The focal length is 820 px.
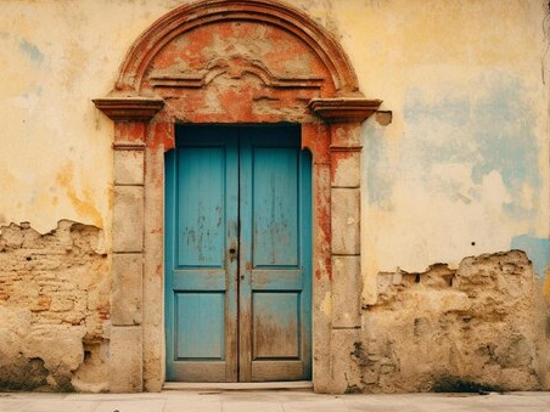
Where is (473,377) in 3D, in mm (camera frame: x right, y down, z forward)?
(1914, 1653, 7963)

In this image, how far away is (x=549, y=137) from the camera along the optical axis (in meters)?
8.13

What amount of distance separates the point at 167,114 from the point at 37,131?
1265 millimetres

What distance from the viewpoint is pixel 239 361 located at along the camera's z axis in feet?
26.6

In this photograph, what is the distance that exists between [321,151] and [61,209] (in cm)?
258

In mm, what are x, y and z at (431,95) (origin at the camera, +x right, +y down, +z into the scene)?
(1517, -1075, 8052)

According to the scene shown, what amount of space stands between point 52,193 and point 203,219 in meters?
1.50

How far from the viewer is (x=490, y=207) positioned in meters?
8.07

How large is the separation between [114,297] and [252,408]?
1741mm

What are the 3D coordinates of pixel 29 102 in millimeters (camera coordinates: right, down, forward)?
(-2366, -999, 7826)

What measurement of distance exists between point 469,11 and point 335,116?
1.70 m

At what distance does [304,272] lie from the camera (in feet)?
26.9

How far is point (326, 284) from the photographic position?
26.0ft

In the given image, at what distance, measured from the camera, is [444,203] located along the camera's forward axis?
26.4ft

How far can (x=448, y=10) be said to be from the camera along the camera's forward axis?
319 inches

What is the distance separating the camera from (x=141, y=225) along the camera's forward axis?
7.81 meters

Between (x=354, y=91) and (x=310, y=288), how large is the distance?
198 centimetres

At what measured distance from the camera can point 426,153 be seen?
8038mm
